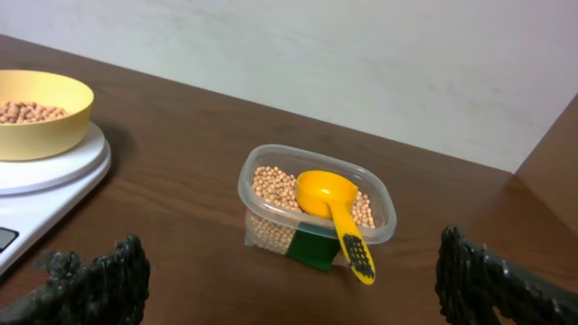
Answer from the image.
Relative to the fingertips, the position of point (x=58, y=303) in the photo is lower.
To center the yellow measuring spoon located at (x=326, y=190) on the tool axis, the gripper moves 4.2 centimetres to the right and 8.8 centimetres down.
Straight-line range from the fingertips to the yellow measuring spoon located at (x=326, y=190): 22.4 centimetres.
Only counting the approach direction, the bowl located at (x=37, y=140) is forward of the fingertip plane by 16.3 centimetres.
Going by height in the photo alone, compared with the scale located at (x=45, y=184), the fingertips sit lower.
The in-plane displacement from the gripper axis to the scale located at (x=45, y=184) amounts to 21.8 centimetres to the left and 5.7 centimetres down.
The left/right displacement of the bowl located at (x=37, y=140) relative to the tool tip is 21.7 centimetres to the left.
